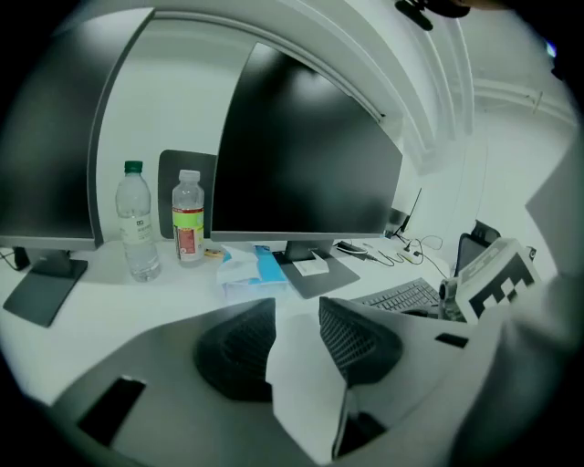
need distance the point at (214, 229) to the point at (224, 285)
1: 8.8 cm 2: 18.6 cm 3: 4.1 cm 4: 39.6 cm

1

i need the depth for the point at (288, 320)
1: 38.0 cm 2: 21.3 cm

2

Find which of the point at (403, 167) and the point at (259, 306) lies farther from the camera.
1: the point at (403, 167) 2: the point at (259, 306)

1

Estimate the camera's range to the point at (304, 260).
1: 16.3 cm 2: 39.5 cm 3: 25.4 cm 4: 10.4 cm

2

